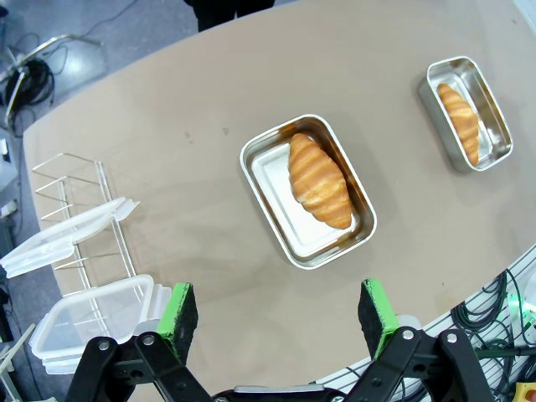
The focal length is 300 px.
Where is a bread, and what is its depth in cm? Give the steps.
Pixel: (316, 179)
Edges: (307, 135), (328, 224)
Apparent span = sqrt((328 - 307)^2 + (224 - 135)^2) = 91 px
Actual span ≈ 12.5 cm
Depth = focal length * actual span / apparent span = 300 * 12.5 / 91 = 41.2 cm
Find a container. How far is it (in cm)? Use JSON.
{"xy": [461, 73], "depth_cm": 43.9}
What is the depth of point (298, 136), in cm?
41.2
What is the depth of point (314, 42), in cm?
45.2
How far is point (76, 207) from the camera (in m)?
0.434
